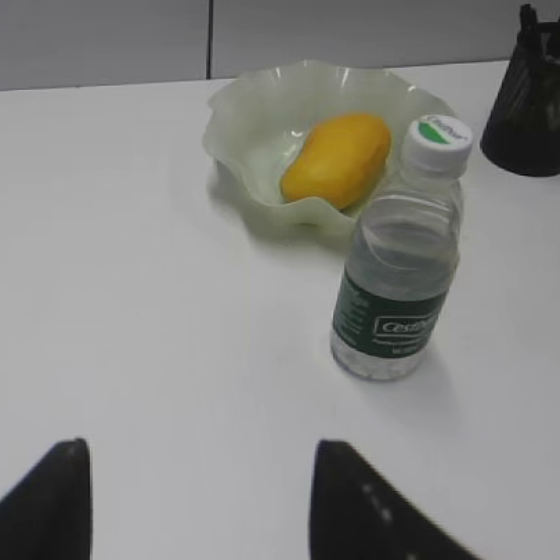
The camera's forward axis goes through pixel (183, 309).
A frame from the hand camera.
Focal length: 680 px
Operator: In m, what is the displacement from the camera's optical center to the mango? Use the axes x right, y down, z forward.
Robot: (0.118, -0.108, 0.517)
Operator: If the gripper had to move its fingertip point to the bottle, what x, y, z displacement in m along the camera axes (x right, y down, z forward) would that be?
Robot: (0.114, -0.052, 0.245)
